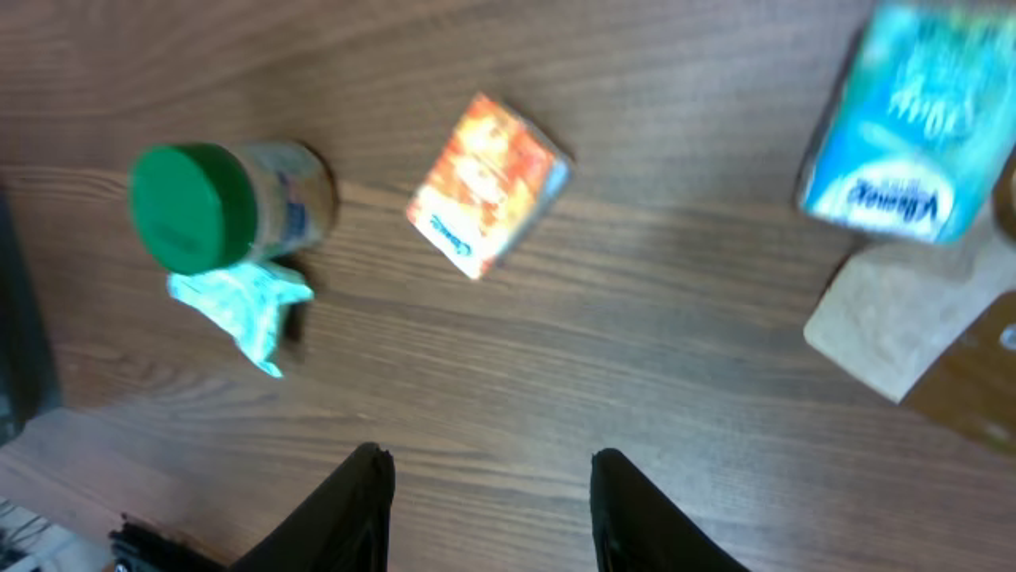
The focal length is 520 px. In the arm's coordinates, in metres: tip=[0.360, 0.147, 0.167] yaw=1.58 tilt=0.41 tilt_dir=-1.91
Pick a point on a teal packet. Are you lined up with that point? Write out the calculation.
Teal packet: pixel (905, 166)
Going straight down, the gripper lands at: (642, 259)
Gap right in the image ≈ 0.087 m
Gap up in the image ≈ 0.050 m
Image right, in the arm's axes = (cos(yaw), sin(yaw)) = (cos(1.58), sin(1.58)) = (-0.009, 1.000)
Image up, in the arm's axes = (-sin(yaw), cos(yaw)) = (-1.000, -0.009)
Move = gap right × image right + gap up × image up = 0.087 × (-0.009, 1.000) + 0.050 × (-1.000, -0.009) = (-0.051, 0.087) m
New position = tip + move = (0.360, 0.147) + (-0.051, 0.087) = (0.309, 0.234) m
Length of the move = √((-0.051)² + 0.087²) = 0.101 m
Lined up (within 0.02 m)? 0.101 ≥ 0.02, so no
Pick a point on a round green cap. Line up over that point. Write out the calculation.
Round green cap: pixel (192, 193)
Going straight down, the gripper lands at: (642, 259)
Gap right in the image ≈ -0.204 m
Gap up in the image ≈ 0.031 m
Image right, in the arm's axes = (cos(yaw), sin(yaw)) = (cos(1.58), sin(1.58)) = (-0.009, 1.000)
Image up, in the arm's axes = (-sin(yaw), cos(yaw)) = (-1.000, -0.009)
Move = gap right × image right + gap up × image up = -0.204 × (-0.009, 1.000) + 0.031 × (-1.000, -0.009) = (-0.029, -0.204) m
New position = tip + move = (0.360, 0.147) + (-0.029, -0.204) = (0.331, -0.057) m
Length of the move = √((-0.029)² + (-0.204)²) = 0.206 m
Lined up before the move (within 0.02 m)? 0.206 ≥ 0.02, so no
